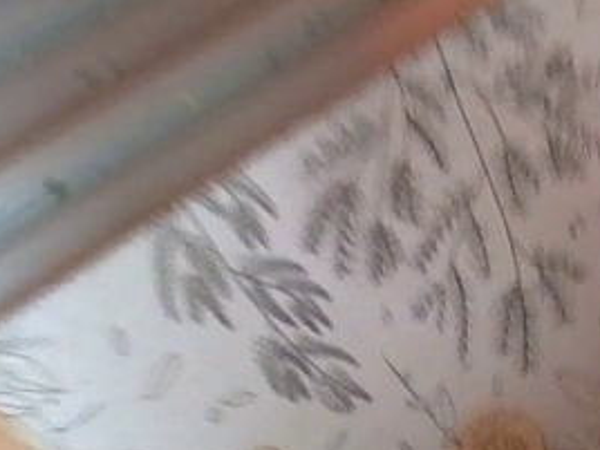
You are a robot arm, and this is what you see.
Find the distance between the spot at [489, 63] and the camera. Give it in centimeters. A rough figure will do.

approx. 23 cm

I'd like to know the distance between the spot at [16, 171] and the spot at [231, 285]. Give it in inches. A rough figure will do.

approx. 2 in

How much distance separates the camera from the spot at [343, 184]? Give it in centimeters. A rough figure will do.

approx. 22 cm

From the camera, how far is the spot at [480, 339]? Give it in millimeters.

approx. 232 mm

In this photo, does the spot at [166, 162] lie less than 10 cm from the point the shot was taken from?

no

